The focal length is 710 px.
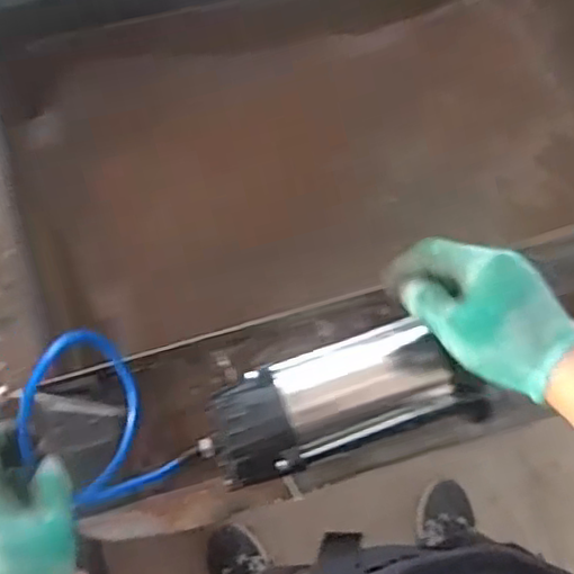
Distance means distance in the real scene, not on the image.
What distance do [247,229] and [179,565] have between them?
2.544 ft

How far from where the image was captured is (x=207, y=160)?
851mm

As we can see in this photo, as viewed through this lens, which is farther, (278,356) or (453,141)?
(453,141)

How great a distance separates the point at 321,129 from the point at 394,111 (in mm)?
87

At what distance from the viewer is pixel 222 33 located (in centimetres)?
81.2

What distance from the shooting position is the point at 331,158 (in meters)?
0.85

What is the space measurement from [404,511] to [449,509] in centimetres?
12.3

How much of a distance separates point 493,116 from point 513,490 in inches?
28.92

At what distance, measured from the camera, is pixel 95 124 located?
822 millimetres

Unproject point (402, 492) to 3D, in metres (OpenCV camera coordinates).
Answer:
(0.232, 0.413, 1.375)

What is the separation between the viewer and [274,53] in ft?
2.69

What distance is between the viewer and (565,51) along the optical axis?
861 mm

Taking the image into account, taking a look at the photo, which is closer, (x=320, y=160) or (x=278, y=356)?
(x=278, y=356)

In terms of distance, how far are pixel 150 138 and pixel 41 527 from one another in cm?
50.5

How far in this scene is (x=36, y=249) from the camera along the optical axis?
773 millimetres

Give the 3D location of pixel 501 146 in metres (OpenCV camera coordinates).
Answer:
(0.268, -0.172, 0.891)

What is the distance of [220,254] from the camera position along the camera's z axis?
0.87 meters

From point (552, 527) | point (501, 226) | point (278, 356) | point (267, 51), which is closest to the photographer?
point (278, 356)

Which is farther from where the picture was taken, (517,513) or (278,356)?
(517,513)

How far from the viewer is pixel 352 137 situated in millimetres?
840

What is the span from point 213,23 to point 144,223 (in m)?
0.23

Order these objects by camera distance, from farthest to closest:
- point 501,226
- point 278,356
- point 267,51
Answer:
point 501,226 → point 267,51 → point 278,356

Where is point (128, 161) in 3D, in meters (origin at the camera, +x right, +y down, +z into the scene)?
(-0.181, -0.142, 0.836)
